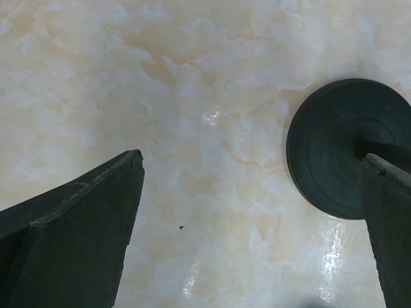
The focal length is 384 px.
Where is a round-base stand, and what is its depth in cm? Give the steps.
Location: (353, 145)
Edges: (303, 195), (393, 89)
Apparent span = sqrt((393 - 303)^2 + (195 - 89)^2) = 139 px
Physical span: about 10.8 cm
Distance from the camera = focal length * physical span / apparent span = 384 * 10.8 / 139 = 29.8 cm
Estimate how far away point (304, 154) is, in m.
0.286
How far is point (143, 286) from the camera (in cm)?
28.3
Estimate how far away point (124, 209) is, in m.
0.129
